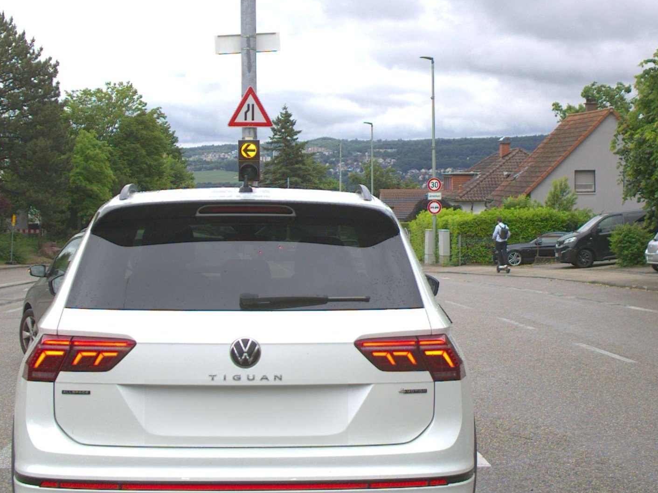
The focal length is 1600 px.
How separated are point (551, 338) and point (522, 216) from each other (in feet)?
143

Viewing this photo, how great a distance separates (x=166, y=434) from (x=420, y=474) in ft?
2.91

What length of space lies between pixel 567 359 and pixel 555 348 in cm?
144

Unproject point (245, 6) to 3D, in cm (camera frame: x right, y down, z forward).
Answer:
(-149, -428, 2860)

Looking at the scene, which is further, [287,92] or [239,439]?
[287,92]

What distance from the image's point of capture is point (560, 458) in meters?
10.4

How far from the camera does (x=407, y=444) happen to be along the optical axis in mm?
5571

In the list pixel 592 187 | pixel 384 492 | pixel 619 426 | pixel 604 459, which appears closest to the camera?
pixel 384 492

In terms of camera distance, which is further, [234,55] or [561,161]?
[561,161]

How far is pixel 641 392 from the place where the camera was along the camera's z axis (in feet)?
47.5

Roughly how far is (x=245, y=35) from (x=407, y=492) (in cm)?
2385

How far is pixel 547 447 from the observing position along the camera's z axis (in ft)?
35.5

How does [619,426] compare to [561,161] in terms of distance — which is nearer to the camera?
[619,426]

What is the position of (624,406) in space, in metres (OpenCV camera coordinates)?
(2.48, 1.33, 13.42)

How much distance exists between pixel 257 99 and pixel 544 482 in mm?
19782

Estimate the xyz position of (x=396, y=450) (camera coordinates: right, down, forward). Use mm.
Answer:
(233, 705, 5553)

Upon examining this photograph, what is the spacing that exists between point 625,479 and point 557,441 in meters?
1.52

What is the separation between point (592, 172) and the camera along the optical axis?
73.5 metres

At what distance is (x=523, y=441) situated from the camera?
11.2 m

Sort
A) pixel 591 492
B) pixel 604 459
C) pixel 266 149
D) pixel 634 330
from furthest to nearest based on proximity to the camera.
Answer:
pixel 266 149
pixel 634 330
pixel 604 459
pixel 591 492

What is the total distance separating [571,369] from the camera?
55.0 feet

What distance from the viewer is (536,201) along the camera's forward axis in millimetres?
68724

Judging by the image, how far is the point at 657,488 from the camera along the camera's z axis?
9.30 meters
